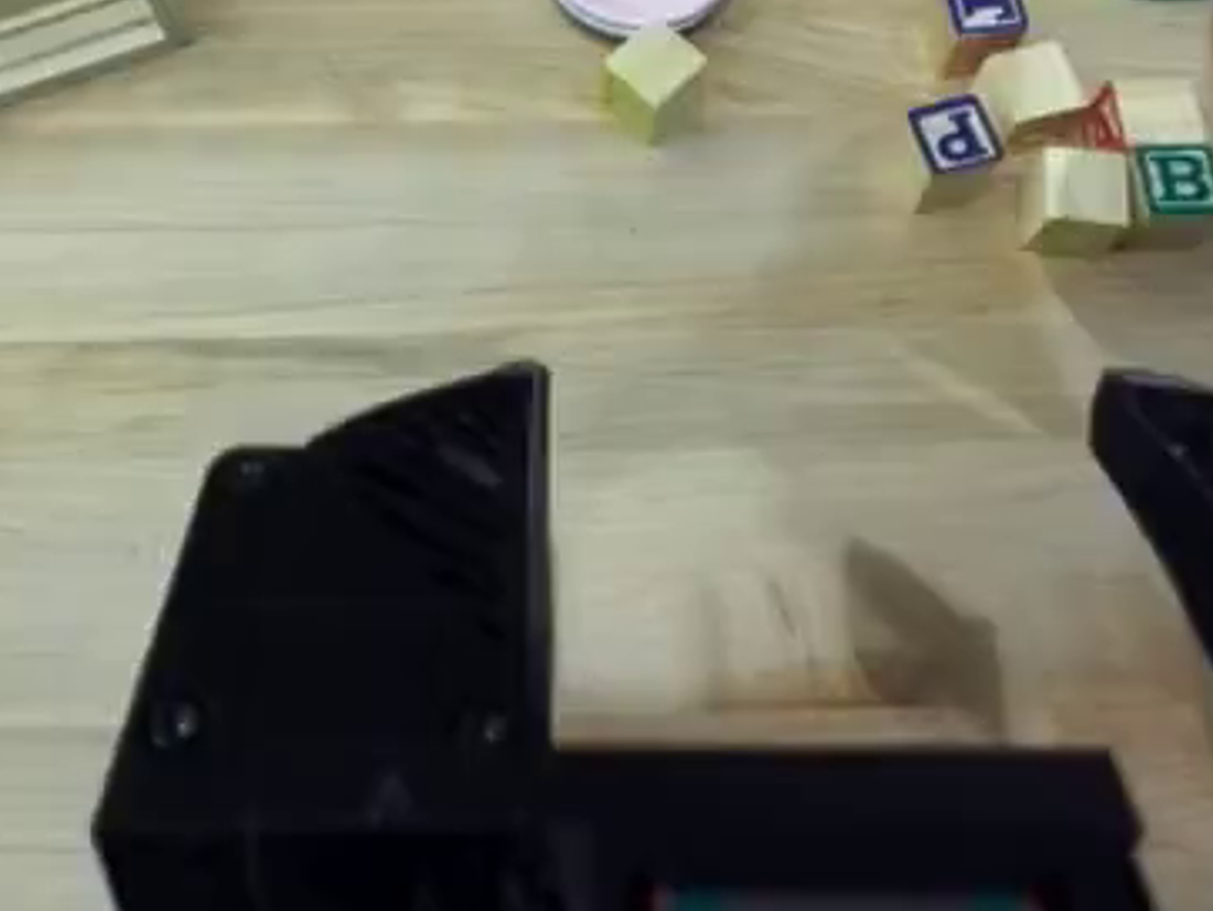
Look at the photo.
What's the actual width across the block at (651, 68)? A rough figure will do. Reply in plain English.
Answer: For the block at (651, 68), the width is 37 mm.
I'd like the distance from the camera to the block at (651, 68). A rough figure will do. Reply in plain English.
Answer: In this image, the depth of the block at (651, 68) is roughly 471 mm.
